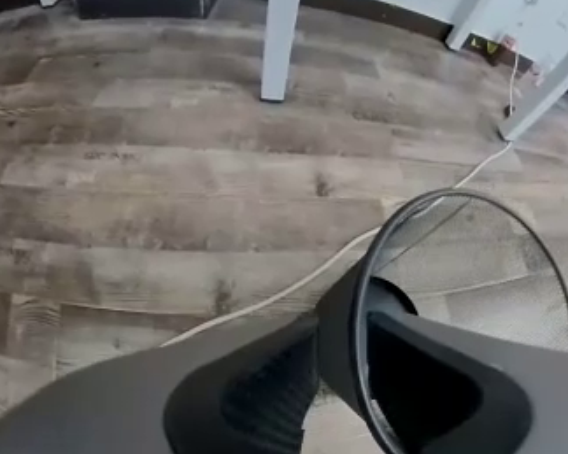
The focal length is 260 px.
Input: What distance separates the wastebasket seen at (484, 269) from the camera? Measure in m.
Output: 0.454
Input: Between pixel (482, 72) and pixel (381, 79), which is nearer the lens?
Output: pixel (381, 79)
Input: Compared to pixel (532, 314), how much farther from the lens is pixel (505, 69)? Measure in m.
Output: 0.422
